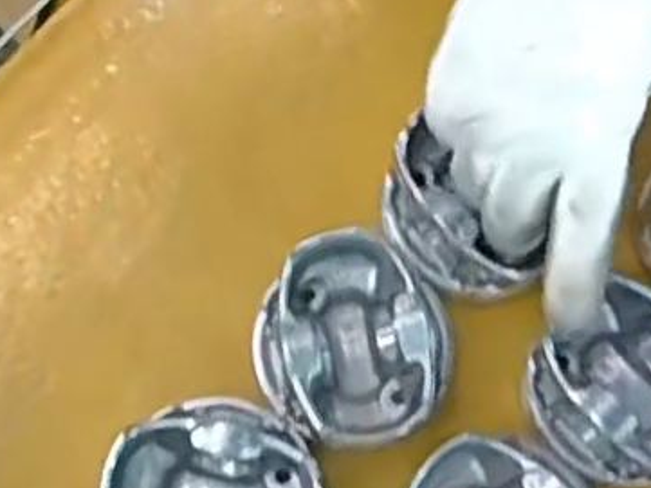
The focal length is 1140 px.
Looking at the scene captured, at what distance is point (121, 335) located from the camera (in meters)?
0.521

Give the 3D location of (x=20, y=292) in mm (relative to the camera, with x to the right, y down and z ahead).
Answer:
(-139, 22, 513)

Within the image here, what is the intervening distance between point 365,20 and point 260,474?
0.740 ft

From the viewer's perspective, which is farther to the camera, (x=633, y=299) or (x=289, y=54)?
(x=289, y=54)

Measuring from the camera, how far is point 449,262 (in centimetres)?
46.7

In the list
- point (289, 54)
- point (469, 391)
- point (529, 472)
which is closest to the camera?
point (529, 472)

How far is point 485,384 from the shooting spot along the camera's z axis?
0.475 metres

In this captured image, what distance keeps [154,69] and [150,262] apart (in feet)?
0.298

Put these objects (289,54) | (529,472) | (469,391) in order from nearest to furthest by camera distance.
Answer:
(529,472)
(469,391)
(289,54)

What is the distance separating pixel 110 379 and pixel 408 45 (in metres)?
0.212

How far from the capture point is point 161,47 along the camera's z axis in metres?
0.533

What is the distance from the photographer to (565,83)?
399 mm

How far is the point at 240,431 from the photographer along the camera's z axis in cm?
42.9

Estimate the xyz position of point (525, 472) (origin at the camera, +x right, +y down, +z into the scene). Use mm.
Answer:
(74, 85, 426)

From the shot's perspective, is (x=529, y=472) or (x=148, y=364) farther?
(x=148, y=364)

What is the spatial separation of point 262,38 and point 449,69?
153 mm

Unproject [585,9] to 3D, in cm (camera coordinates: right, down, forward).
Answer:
(9.0, -8.1, 40.0)

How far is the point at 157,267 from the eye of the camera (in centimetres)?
53.2

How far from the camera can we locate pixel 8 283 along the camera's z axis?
0.513 m

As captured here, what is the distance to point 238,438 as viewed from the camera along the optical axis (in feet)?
1.401

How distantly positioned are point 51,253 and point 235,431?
0.480 ft

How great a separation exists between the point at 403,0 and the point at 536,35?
0.158m
